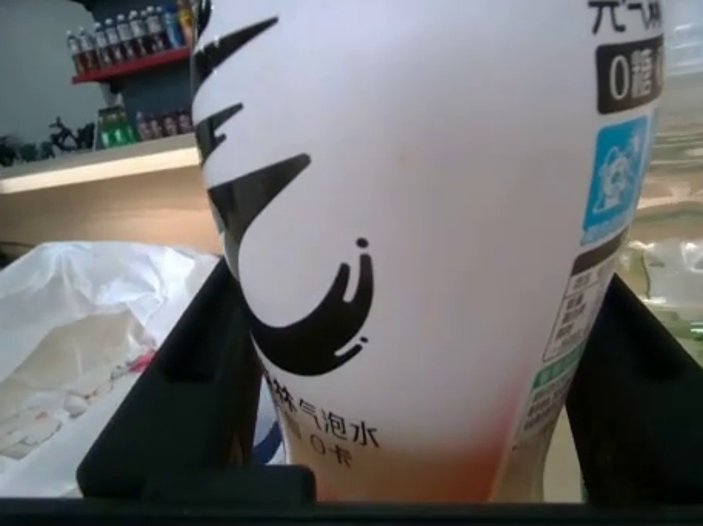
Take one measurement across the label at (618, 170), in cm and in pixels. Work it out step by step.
Actual span: about 1.6 cm
Opposite edges: (607, 238), (627, 121)
Apparent span = sqrt((627 - 607)^2 + (238 - 121)^2) = 119 px
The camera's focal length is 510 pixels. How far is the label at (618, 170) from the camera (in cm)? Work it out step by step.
Distance = focal length * actual span / apparent span = 510 * 1.6 / 119 = 6.9 cm
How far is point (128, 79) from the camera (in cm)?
225.9
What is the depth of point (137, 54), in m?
2.160
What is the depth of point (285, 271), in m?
0.071
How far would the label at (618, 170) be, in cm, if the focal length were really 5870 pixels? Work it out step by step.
Distance = focal length * actual span / apparent span = 5870 * 1.6 / 119 = 78.9 cm
